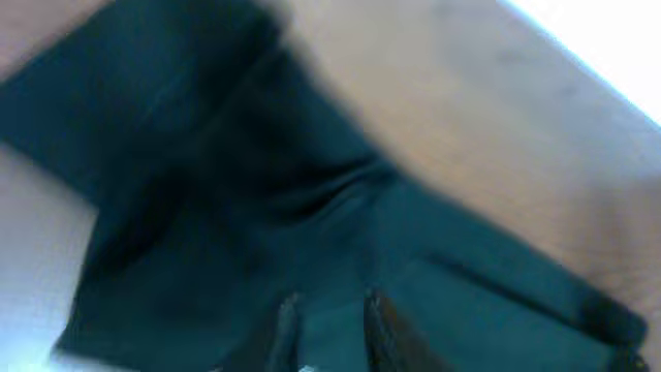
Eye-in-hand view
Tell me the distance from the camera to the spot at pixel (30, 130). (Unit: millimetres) 164
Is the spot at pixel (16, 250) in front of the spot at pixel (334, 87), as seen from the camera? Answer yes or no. Yes
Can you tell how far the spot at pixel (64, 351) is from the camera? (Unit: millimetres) 162
